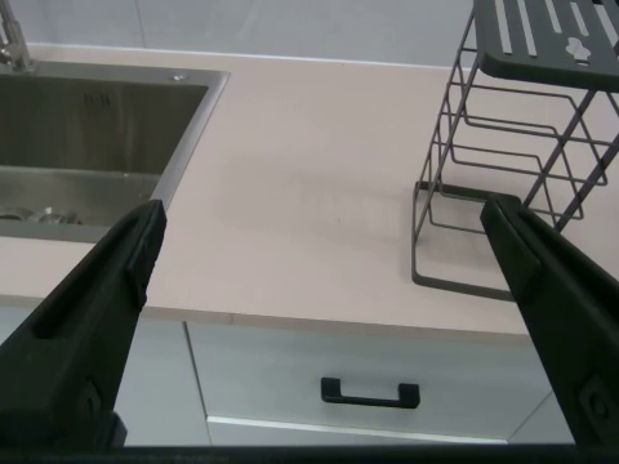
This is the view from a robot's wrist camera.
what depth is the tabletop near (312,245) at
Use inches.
About 15.2 in from the camera.
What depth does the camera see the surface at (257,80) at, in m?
0.652 m.
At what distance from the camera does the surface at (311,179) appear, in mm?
464 mm from the camera.
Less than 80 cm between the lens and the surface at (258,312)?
Yes
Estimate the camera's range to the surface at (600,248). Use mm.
It's 418 mm away.
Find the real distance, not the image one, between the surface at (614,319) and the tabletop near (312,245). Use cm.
I'd say 30.7 cm.
